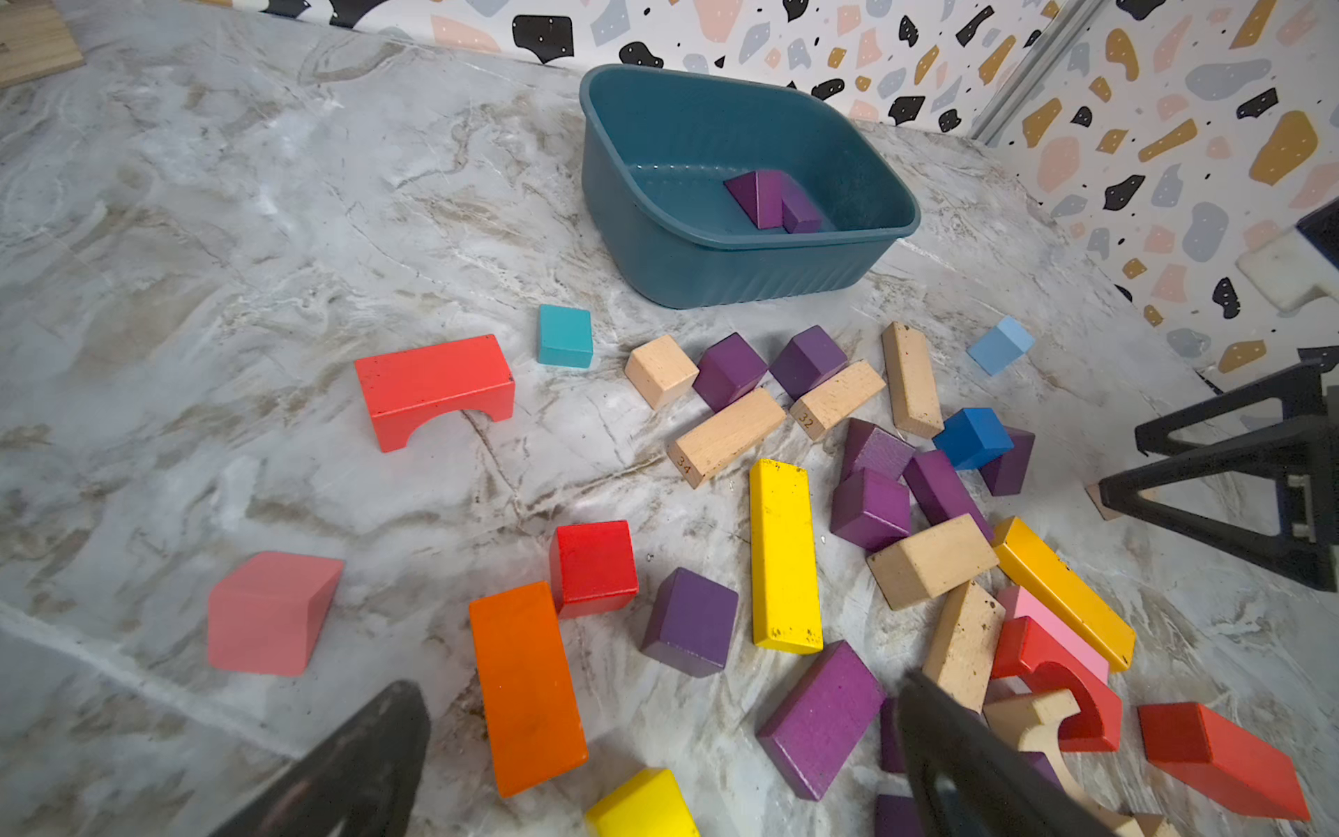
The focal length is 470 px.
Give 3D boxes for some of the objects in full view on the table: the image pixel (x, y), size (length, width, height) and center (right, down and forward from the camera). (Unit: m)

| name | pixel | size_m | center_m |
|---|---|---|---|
| pink block | [267, 616] | [0.036, 0.032, 0.015] | [-0.136, 0.061, 0.159] |
| red arch block | [402, 391] | [0.056, 0.034, 0.028] | [-0.103, -0.009, 0.211] |
| natural wooden block | [704, 451] | [0.070, 0.025, 0.016] | [0.032, 0.011, 0.259] |
| blue cube block | [565, 339] | [0.029, 0.025, 0.015] | [-0.058, -0.040, 0.257] |

